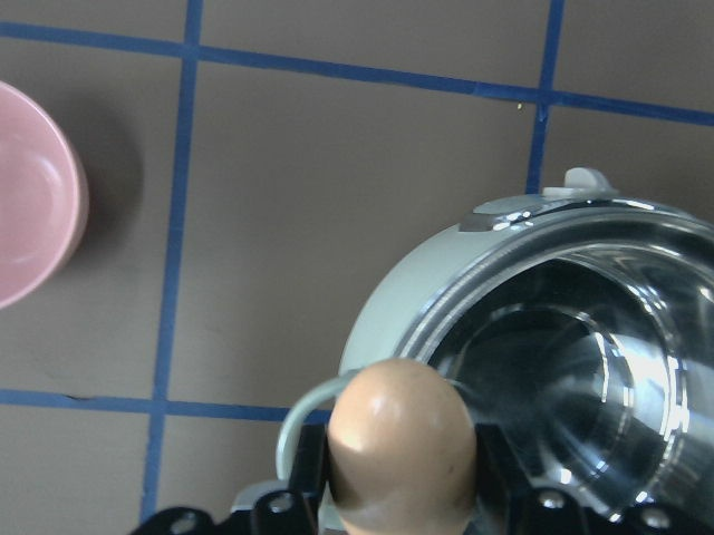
Q1. Looking at this photo, what's the depth of the spot at x=287, y=100, in cm? Round it.
A1. 34 centimeters

Q2. Distance of the spot at x=46, y=301 from the lens, in cm? Round it.
A2. 33 centimeters

Q3. The spot at x=328, y=351 vs the spot at x=394, y=341: is the first one nearer the camera?
A3. no

Q4. Depth reading at the spot at x=177, y=192, in cm? Round it.
A4. 34 centimeters

Q5. Guess how far the spot at x=93, y=408 is from the lens. Answer in cm. Round it.
A5. 34 centimeters

Q6. Measure the straight-line distance from the spot at x=287, y=100 to the spot at x=93, y=408. Answer in cm. Round it.
A6. 24 centimeters

